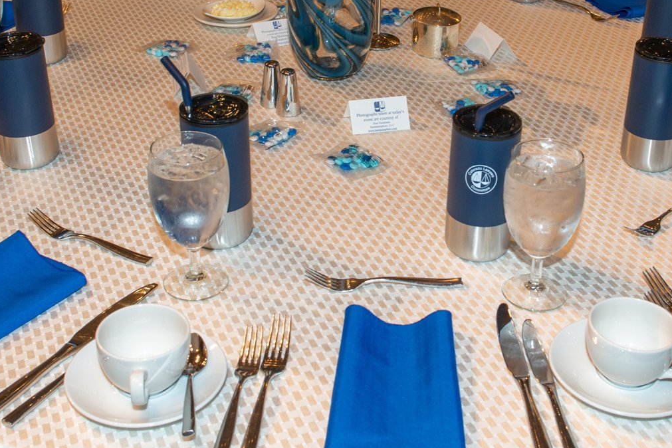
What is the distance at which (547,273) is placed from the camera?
1137 mm

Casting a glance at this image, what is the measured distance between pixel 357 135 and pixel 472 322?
0.50 m

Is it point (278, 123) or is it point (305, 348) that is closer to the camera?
point (305, 348)

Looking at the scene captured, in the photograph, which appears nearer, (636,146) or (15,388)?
(15,388)

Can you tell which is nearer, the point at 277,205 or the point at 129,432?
the point at 129,432

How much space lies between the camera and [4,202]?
50.6 inches

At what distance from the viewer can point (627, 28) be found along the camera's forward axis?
1834 millimetres

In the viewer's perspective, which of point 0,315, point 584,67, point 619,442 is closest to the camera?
point 619,442

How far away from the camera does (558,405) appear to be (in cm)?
92

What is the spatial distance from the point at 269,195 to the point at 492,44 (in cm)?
61

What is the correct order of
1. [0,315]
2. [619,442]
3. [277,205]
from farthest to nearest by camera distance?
[277,205], [0,315], [619,442]

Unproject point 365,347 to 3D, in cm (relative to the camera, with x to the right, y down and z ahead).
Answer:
(3, 14, 100)

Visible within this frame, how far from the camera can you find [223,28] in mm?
1836

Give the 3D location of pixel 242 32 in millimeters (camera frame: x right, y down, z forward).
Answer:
(-191, -391, 1834)

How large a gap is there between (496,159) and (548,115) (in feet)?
1.47

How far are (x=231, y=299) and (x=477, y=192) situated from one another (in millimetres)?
334

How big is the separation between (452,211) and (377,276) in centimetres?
13

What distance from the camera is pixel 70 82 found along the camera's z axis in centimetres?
162

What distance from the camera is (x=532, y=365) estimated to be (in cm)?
97

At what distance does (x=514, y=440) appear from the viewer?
89 cm

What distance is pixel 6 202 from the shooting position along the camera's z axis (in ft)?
4.21

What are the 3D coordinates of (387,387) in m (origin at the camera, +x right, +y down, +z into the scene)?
(0.06, 0.18, 0.95)

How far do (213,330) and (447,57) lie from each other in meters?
0.88
